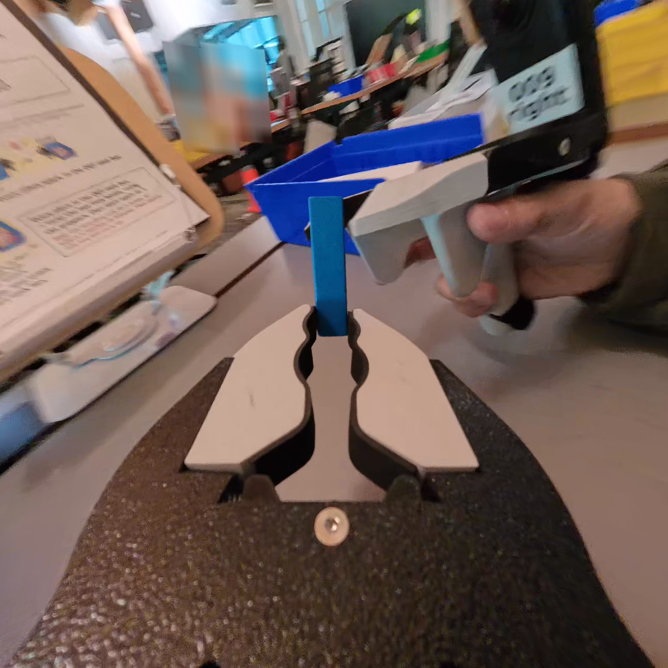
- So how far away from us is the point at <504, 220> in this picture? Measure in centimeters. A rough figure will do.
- Around 12 cm.
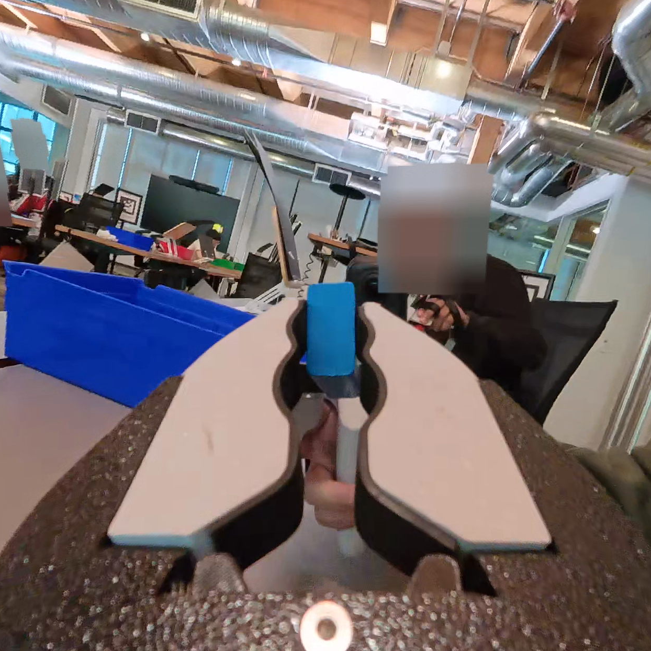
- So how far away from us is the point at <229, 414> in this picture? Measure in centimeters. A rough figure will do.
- Around 8 cm.
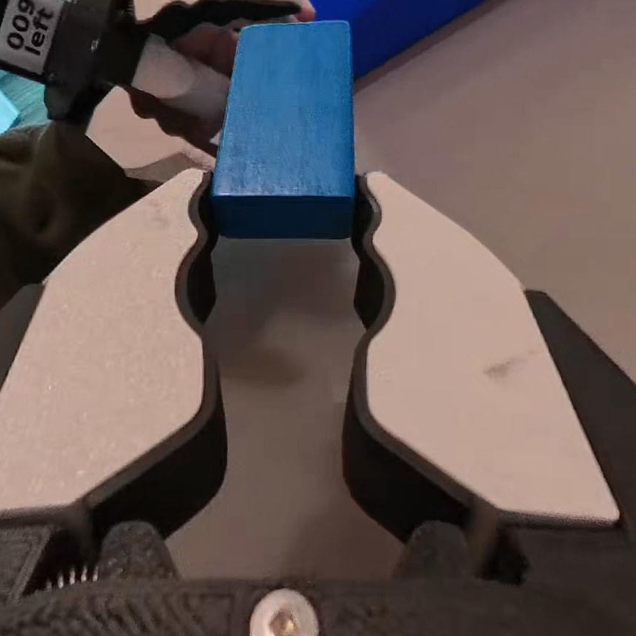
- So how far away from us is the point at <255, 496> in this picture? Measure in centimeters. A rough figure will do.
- Around 21 cm.
